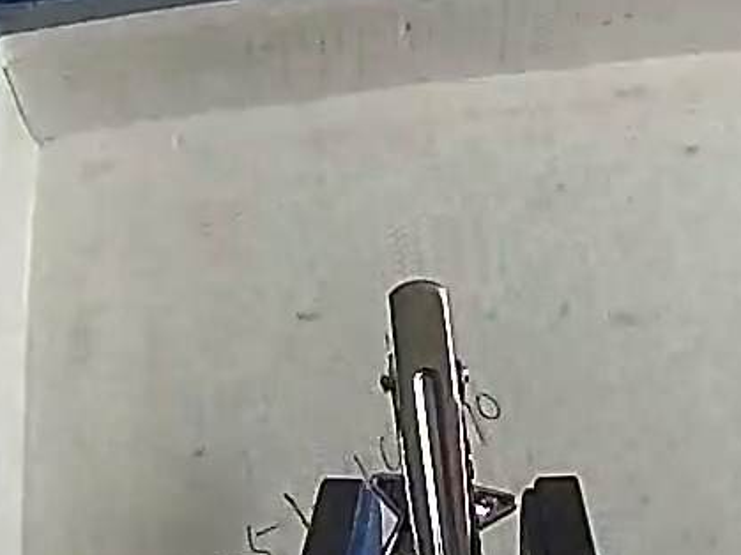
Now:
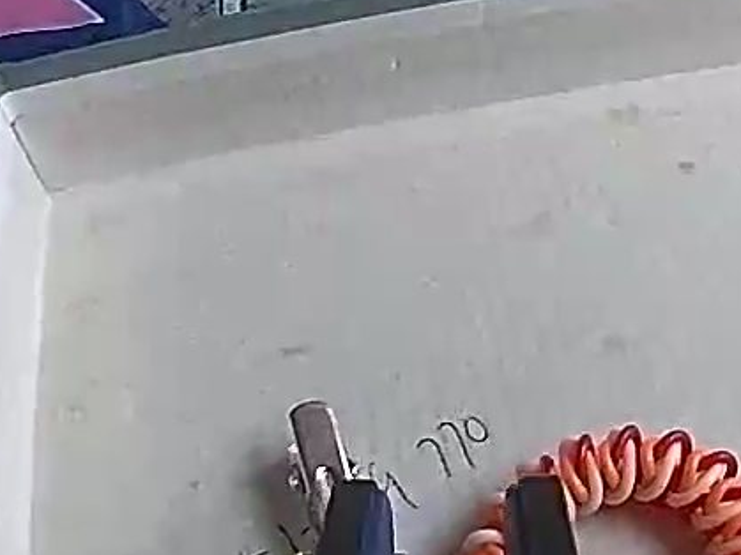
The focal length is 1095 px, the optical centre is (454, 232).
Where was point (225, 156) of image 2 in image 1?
[223, 114]
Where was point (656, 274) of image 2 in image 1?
[662, 257]
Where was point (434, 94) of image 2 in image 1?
[439, 63]
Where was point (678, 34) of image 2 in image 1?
[684, 17]
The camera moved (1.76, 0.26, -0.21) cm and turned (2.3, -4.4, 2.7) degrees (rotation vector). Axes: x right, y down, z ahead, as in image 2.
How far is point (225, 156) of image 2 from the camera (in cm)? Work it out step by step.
Same point in image 1: (223, 114)
Lens distortion: small
Without the rotation = (223, 114) rotated by (-2.3, 4.4, -2.7) degrees = (306, 168)
Parallax in x = 306 - 225 = 81 px
Pixels from centre = 306 - 454 = -148 px
Depth = (focal length · move right - pixels from centre · move ahead) / parallax = (1095 · 1.76 - (-148) · (-0.21)) / 81 = (1927.2 - 31.08) / 81 = 1896.12 / 81 = 23.4 cm
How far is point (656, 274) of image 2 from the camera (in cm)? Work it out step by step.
Same point in image 1: (662, 257)
Lens distortion: small
Without the rotation = (662, 257) rotated by (-2.3, 4.4, -2.7) degrees = (753, 290)
Parallax in x = 753 - 656 = 97 px
Pixels from centre = 753 - 454 = 299 px
Depth = (focal length · move right - pixels from centre · move ahead) / parallax = (1095 · 1.76 - 299 · (-0.21)) / 97 = (1927.2 - (-62.79)) / 97 = 1989.99 / 97 = 20.5 cm
